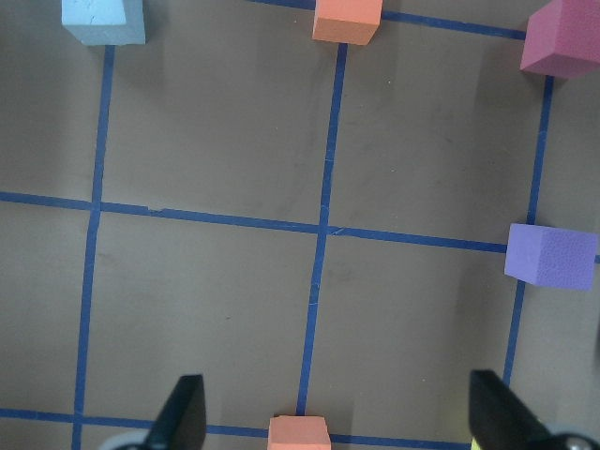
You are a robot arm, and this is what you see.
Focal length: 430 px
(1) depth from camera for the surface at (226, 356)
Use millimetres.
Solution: It's 484 mm away.
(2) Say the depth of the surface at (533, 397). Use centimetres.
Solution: Roughly 51.4 cm.
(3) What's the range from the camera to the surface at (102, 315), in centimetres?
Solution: Depth: 47.2 cm.
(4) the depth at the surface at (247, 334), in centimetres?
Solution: Looks like 48.4 cm.
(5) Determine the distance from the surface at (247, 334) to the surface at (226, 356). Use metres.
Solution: Approximately 0.035 m.
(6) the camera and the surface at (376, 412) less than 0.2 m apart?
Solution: nope
